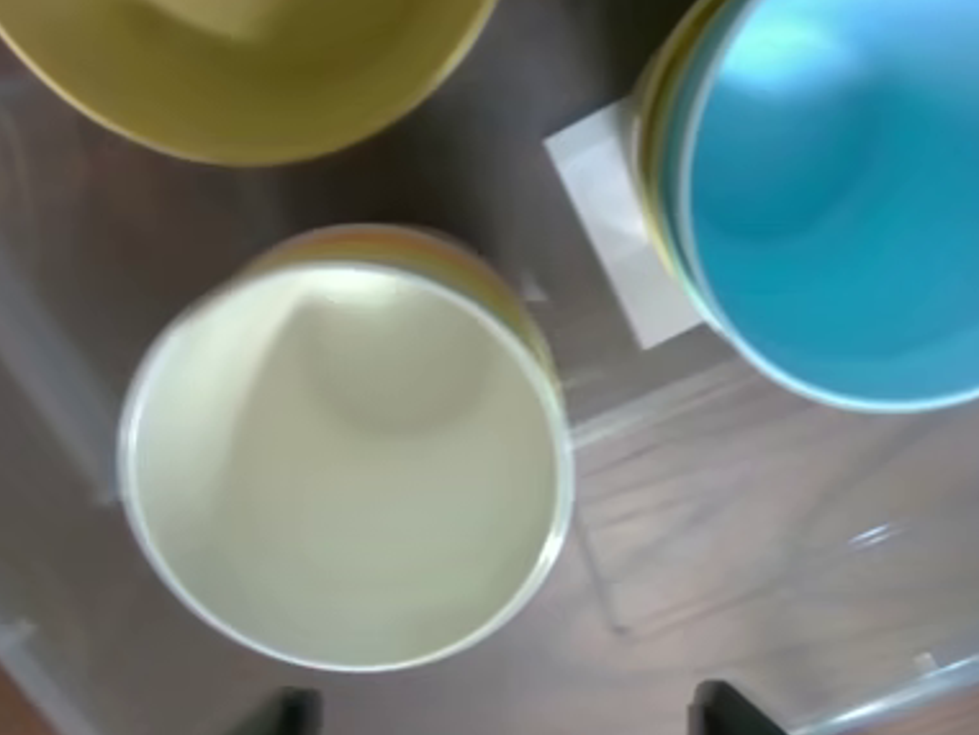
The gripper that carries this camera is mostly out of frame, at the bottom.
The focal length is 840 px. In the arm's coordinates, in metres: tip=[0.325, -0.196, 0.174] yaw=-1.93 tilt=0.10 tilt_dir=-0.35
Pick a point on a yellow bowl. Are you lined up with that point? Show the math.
Yellow bowl: at (247, 68)
Going straight down, the gripper lands at: (482, 337)
Gap right in the image ≈ -0.061 m
Gap up in the image ≈ 0.077 m
Image right, in the arm's axes = (cos(yaw), sin(yaw)) = (cos(-1.93), sin(-1.93)) = (-0.352, -0.936)
Image up, in the arm's axes = (-sin(yaw), cos(yaw)) = (0.936, -0.352)
Move = gap right × image right + gap up × image up = -0.061 × (-0.352, -0.936) + 0.077 × (0.936, -0.352) = (0.094, 0.030) m
Target = tip + move = (0.325, -0.196) + (0.094, 0.030) = (0.419, -0.166) m
Distance to move = √(0.094² + 0.030²) = 0.099 m
Lined up (within 0.02 m)? 0.099 ≥ 0.02, so no
